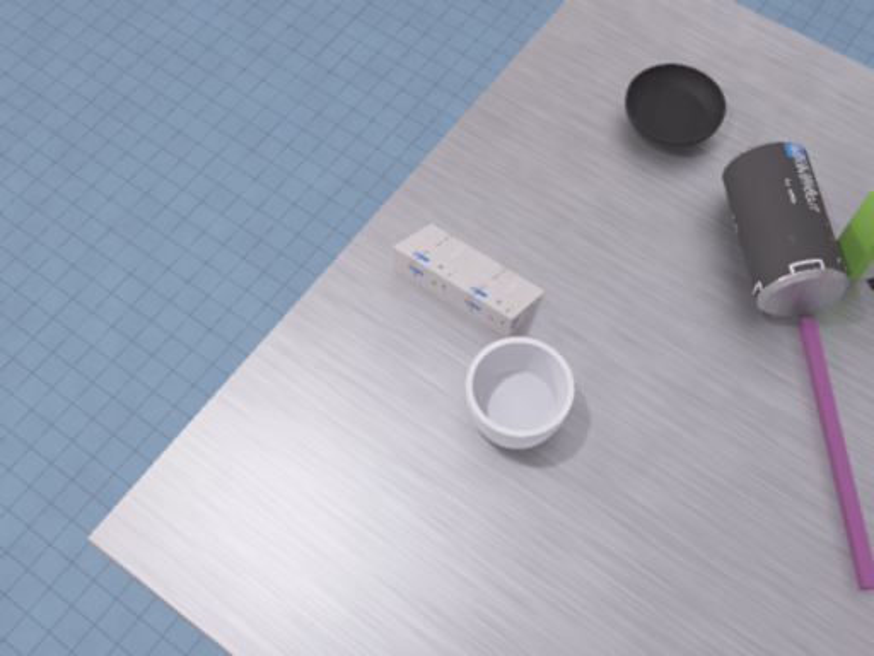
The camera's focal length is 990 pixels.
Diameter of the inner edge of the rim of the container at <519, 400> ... 6.7 cm
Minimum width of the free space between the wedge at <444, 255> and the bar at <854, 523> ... 19.4 cm
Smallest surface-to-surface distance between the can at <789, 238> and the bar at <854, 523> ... 0.6 cm
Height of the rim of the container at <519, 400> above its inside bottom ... 3.8 cm
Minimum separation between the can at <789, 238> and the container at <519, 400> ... 15.6 cm
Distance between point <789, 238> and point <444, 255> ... 25.4 cm
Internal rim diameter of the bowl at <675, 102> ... 8.1 cm
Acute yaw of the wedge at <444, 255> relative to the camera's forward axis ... 54°
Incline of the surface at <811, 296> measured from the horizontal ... 90°
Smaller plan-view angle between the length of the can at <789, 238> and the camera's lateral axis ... 84°
